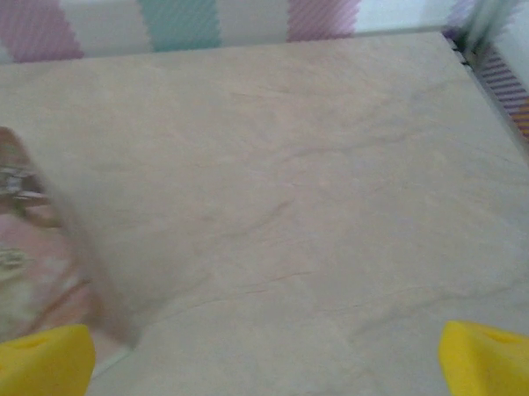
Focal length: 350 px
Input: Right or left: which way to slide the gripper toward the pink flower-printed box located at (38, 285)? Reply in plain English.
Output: Left, that's it.
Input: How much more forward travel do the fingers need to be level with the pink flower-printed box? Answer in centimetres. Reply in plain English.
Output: Roughly 8.2 cm ahead of the tips.
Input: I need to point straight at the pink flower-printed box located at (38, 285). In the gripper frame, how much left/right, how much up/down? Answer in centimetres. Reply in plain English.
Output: It's 12.3 cm left and 4.7 cm down.
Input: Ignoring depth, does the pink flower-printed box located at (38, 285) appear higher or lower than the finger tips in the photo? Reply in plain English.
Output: In the photo, the pink flower-printed box located at (38, 285) appears higher than the finger tips.
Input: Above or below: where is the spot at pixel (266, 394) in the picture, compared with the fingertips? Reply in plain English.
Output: The spot at pixel (266, 394) appears below the fingertips in the picture.
